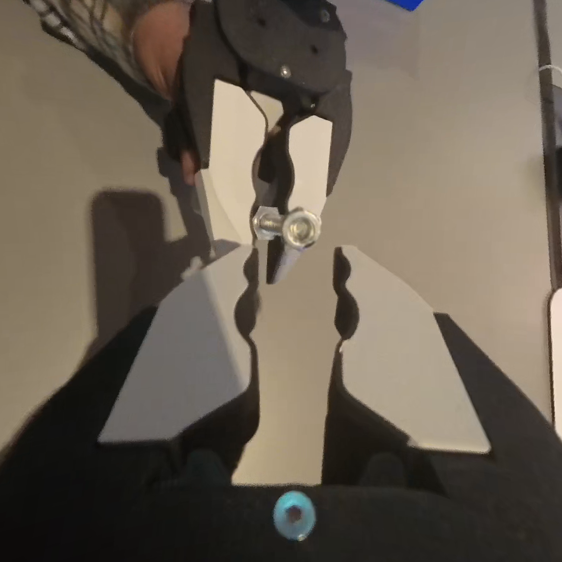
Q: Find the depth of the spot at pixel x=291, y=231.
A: 0.146m
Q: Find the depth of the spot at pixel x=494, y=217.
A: 0.376m
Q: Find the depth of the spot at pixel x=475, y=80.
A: 0.396m
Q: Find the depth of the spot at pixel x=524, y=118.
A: 0.414m
